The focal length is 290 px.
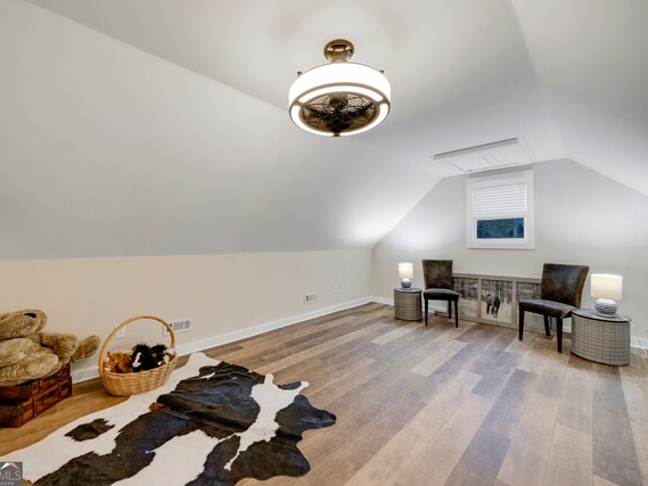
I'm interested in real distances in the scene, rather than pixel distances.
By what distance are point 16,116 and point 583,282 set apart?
534 cm

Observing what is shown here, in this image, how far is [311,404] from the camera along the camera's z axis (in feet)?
7.24

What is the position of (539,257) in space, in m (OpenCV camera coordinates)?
(2.95, 0.20, 4.16)

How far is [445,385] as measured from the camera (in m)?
2.57

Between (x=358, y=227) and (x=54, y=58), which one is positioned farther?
(x=358, y=227)

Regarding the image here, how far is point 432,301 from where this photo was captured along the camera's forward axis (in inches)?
198

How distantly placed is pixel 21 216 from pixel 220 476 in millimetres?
2212

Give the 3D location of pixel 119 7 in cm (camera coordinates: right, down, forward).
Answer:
(-94, -108, 132)

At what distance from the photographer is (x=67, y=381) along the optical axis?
7.39 ft

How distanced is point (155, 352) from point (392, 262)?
4134mm

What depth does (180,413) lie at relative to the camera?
2.04m

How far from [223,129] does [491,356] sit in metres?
3.44

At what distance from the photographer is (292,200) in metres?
3.37

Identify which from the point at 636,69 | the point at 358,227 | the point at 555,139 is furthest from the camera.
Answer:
the point at 358,227

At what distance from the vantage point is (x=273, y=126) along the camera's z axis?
2.49 m

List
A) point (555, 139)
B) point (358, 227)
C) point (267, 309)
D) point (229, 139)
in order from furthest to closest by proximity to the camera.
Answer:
point (358, 227)
point (267, 309)
point (555, 139)
point (229, 139)

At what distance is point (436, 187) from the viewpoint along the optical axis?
4.98 m

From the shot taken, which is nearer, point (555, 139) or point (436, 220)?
point (555, 139)

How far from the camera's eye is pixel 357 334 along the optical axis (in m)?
3.91

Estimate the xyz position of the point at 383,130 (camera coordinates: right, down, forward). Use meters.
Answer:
(0.57, -1.09, 2.89)

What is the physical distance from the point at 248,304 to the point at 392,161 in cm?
258

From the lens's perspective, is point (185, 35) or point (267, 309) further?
point (267, 309)

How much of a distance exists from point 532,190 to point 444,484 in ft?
13.2
